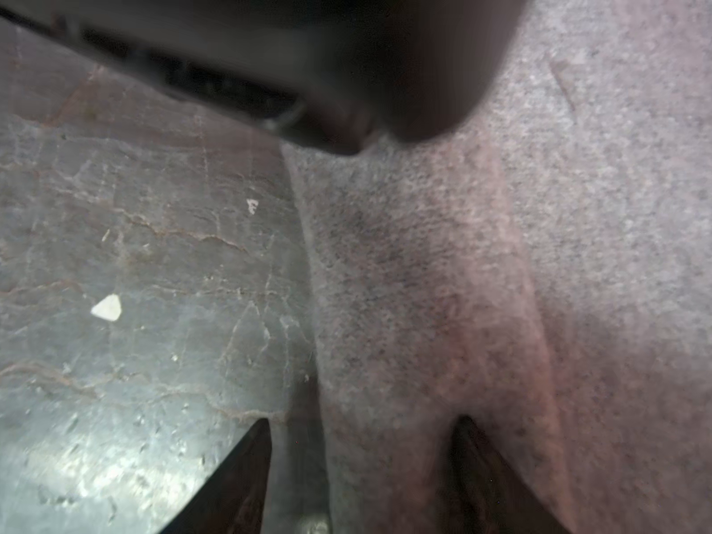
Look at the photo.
| the point at (676, 210) depth from viewpoint | 5.6 inches |
| range to the point at (155, 215) | 4.4 inches |
| viewer distance to the point at (208, 460) | 4.2 inches |
| the point at (291, 254) depth | 4.7 inches |
| the point at (254, 438) z-depth | 3.2 inches |
| camera depth of the point at (166, 307) | 4.3 inches |
| the point at (208, 460) to the point at (291, 254) dist | 2.9 inches |
